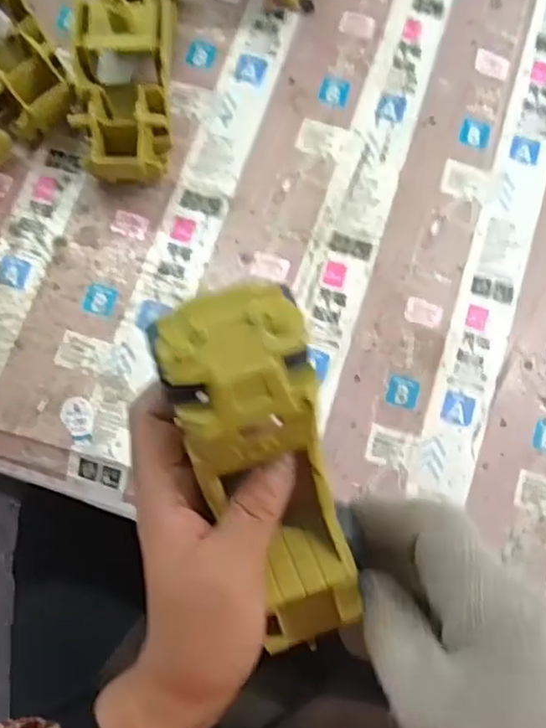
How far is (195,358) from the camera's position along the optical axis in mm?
243

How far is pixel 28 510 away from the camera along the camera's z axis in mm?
533

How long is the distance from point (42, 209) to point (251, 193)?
0.137 metres

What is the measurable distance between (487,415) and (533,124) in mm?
209

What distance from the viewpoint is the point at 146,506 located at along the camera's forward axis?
281 millimetres

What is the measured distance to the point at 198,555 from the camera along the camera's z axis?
0.269 meters

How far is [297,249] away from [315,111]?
0.101 m

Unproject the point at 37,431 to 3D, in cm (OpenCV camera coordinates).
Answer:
(-14.3, 4.5, 41.0)

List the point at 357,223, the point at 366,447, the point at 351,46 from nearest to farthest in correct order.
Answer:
the point at 366,447 < the point at 357,223 < the point at 351,46

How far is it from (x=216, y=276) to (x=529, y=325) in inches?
8.00

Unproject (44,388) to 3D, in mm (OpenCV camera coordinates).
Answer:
(-141, 19, 421)

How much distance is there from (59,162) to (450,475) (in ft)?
1.074

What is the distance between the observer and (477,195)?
1.545 feet

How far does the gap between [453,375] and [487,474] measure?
0.066 m

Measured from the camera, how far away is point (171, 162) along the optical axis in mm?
475

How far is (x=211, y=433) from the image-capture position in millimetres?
244

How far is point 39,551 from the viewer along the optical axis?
52.0 centimetres

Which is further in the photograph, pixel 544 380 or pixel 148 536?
pixel 544 380

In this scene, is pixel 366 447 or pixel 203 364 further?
pixel 366 447

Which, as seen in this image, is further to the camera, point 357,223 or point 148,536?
point 357,223

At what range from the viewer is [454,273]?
45.2cm

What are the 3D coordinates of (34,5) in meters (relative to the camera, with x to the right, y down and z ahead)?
(-0.166, -0.241, 0.532)

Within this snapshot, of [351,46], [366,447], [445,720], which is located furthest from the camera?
[351,46]
